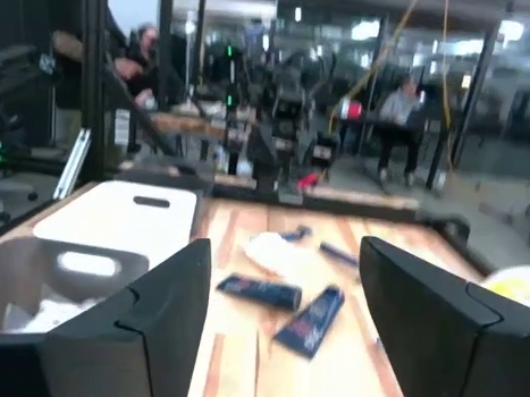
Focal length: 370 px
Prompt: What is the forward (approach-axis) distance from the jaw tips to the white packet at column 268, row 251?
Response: 38.0 cm.

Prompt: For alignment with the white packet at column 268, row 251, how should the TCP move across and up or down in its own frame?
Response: Right: 0.3 cm, then down: 20.6 cm.

